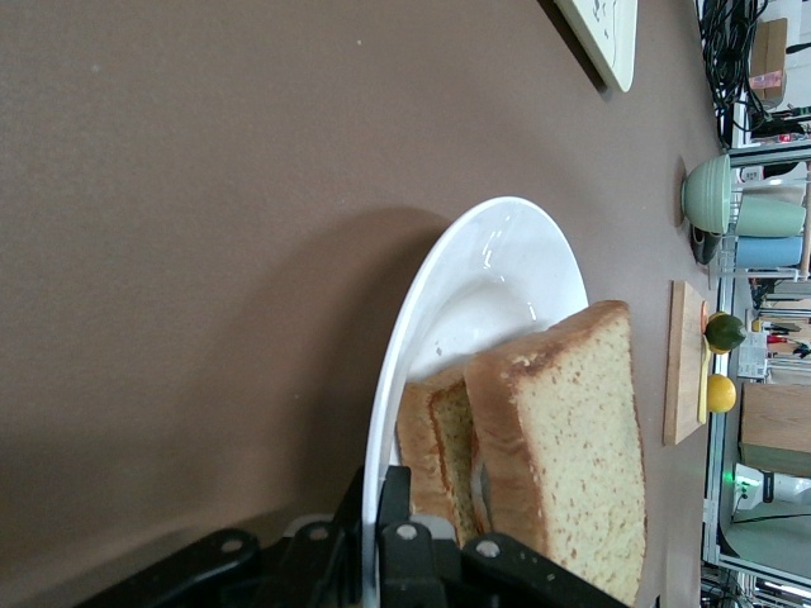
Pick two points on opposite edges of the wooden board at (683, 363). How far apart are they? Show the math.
Actual span ≈ 23.5 cm
Endpoints: (682, 440), (685, 283)
Span in pixels = √((685 − 682)² + (440 − 283)²) = 157 px
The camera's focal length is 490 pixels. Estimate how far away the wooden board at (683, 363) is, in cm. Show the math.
Depth = focal length × actual span / span in pixels = 490 × 23.5 / 157 = 73.3 cm
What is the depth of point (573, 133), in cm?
35.0
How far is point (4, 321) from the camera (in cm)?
9.6
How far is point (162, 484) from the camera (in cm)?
12.2
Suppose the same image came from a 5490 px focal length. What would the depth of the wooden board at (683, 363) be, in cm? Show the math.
Depth = focal length × actual span / span in pixels = 5490 × 23.5 / 157 = 821.8 cm
